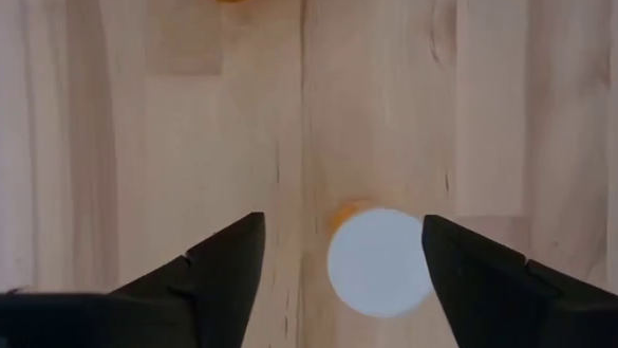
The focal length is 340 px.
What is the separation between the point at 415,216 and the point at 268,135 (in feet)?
0.322

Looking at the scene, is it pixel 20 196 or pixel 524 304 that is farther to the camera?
pixel 20 196

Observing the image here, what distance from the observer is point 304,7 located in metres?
0.196

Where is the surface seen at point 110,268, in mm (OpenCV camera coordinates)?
(-116, 55, 203)

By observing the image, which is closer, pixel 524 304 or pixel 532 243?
pixel 524 304

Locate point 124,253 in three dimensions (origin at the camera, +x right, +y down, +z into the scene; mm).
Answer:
(-108, 46, 202)

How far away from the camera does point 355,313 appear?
0.203 metres

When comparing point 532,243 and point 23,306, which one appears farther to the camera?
point 532,243

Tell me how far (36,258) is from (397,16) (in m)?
0.253

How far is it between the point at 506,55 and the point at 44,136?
10.75 inches

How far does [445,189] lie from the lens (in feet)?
0.654

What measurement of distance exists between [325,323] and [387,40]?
0.557ft

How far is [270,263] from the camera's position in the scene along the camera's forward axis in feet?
0.663

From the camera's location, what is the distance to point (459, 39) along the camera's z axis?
19.6 cm

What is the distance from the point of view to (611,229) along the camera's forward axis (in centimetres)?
19.9

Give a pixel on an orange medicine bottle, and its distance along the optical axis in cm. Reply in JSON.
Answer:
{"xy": [378, 260], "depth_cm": 13.5}

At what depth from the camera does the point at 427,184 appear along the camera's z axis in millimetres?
199

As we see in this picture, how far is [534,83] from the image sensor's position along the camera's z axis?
7.73 inches
